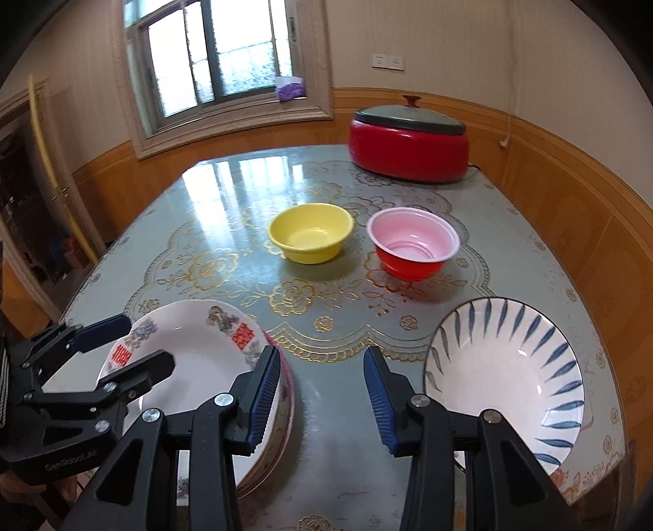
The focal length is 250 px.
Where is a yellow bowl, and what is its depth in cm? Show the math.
Position in the image: (310, 233)
Edge pixels: (268, 233), (351, 233)
Span in pixels = 351 - 268 = 83 px
Physical span ≈ 10.6 cm
Distance from the camera = focal length × physical span / span in pixels = 250 × 10.6 / 83 = 31.9 cm
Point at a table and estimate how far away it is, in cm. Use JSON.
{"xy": [327, 470], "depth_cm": 15.3}
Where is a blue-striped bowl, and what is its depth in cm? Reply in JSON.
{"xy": [506, 384], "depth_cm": 17.6}
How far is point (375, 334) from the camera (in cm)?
23.9
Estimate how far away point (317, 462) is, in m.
0.158
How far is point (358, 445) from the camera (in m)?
0.166
